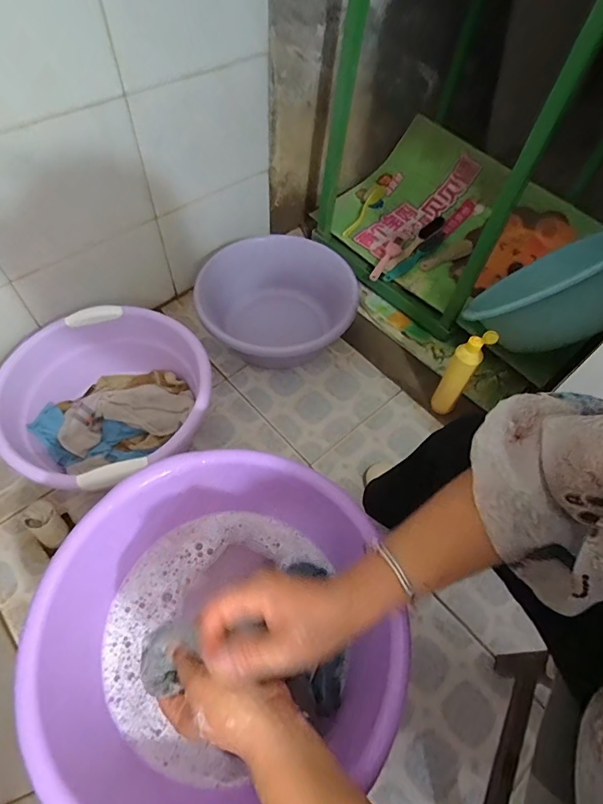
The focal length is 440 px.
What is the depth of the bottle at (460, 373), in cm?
90.5
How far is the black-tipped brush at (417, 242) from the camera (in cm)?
119.3
